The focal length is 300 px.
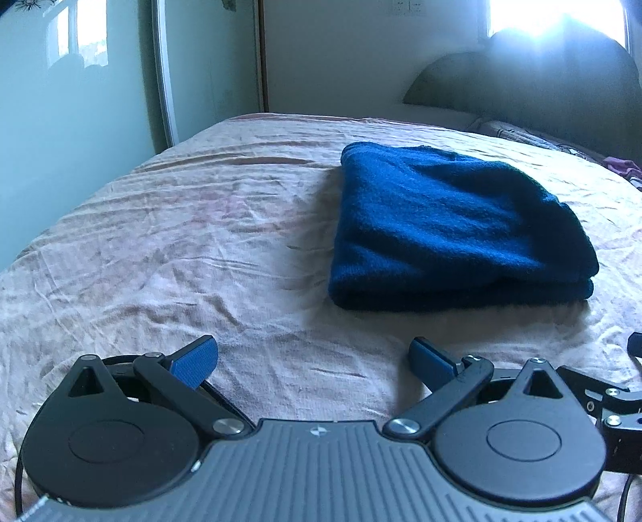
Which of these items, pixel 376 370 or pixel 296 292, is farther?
pixel 296 292

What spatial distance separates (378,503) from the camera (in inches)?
1.55

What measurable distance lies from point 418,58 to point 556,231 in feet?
4.746

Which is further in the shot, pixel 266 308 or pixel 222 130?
pixel 222 130

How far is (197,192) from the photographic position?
1.024 ft

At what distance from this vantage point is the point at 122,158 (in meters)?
0.699

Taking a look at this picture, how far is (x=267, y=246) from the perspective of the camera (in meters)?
0.226

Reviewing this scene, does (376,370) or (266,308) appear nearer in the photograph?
(376,370)

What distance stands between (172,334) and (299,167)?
27.8 centimetres

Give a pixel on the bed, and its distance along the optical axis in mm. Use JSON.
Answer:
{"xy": [160, 241], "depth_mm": 232}

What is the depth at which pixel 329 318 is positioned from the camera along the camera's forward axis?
0.547 ft

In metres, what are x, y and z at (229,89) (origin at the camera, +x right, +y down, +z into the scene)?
(-0.392, -0.803, 1.124)

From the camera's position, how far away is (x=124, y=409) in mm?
57

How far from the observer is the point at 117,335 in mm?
147

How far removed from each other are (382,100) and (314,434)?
1.593 m

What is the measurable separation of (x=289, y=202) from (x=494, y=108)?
4.906 feet

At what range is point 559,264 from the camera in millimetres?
157

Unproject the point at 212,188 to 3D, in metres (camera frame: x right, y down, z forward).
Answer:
(-0.120, -0.092, 0.320)
